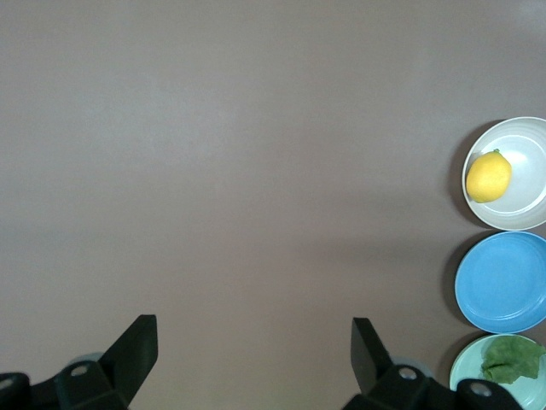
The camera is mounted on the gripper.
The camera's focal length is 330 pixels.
1. What's the straight distance from the green plate at <465, 368> over to the beige plate at <525, 197> in inches?
13.2 inches
2. what is distance of pixel <283, 248> to the camera
(in inches)
24.2 inches
3. Can you measure the lettuce at <512, 360> to pixel <264, 302> in inches?
18.4 inches
4. Give the depth of the beige plate at <525, 197> relative to the camera. (in inches)
23.3 inches
5. Straight-line distance, the lemon at <488, 178> to pixel <169, 86> in inches?
22.0 inches
